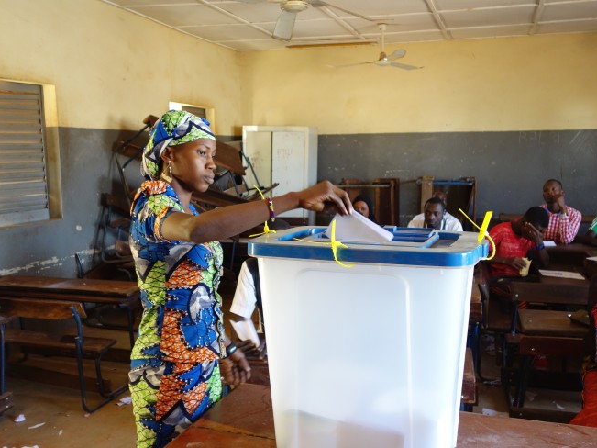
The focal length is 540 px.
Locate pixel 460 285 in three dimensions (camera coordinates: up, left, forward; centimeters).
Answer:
(-10, -26, 87)

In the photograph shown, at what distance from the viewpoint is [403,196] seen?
285 inches

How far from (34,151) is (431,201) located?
3357 millimetres

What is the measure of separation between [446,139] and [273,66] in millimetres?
2606

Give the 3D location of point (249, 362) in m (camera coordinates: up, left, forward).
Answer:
(-0.59, 0.21, 2.32)

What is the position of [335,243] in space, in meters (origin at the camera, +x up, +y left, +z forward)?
(-0.03, -0.06, 0.90)

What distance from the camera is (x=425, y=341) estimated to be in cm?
89

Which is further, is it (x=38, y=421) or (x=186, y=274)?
(x=38, y=421)

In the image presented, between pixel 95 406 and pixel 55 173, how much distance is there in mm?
2110

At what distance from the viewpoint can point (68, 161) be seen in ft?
15.5

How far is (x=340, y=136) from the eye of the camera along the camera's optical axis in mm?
7474

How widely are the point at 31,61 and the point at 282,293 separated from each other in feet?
13.6

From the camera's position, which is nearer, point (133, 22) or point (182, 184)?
point (182, 184)

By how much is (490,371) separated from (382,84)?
432cm

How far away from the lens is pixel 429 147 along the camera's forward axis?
7079 millimetres

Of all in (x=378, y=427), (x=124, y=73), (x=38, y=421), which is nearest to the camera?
(x=378, y=427)

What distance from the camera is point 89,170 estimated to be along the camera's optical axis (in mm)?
4986

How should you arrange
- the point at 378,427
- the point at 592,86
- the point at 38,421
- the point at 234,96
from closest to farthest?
the point at 378,427
the point at 38,421
the point at 592,86
the point at 234,96

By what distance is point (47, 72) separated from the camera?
443 centimetres

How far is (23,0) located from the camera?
4.16 meters

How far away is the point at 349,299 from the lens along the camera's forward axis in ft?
3.04

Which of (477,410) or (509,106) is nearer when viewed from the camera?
(477,410)

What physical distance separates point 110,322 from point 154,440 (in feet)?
12.9
